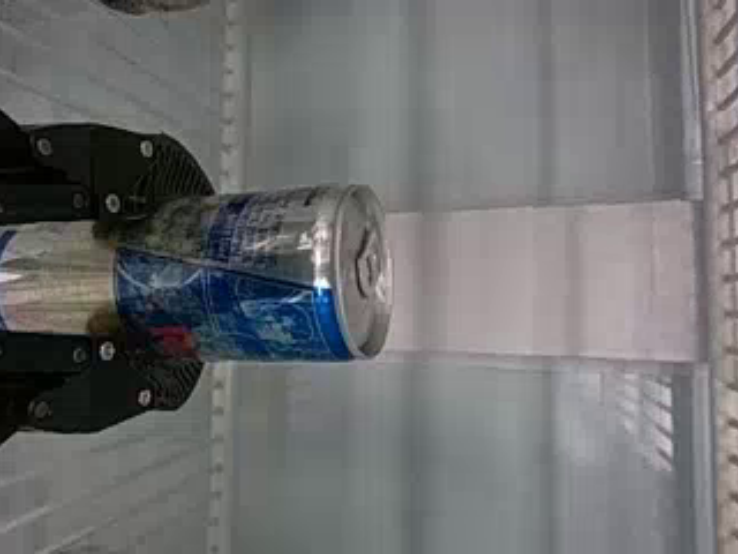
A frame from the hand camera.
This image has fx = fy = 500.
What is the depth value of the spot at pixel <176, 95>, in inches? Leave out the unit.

11.6

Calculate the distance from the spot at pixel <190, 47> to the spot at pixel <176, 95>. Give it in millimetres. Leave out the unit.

34

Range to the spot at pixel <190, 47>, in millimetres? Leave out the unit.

304

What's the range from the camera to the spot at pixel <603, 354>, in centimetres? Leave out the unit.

26.8

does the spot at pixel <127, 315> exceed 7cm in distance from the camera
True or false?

True.

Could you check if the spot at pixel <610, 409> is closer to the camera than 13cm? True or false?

False.

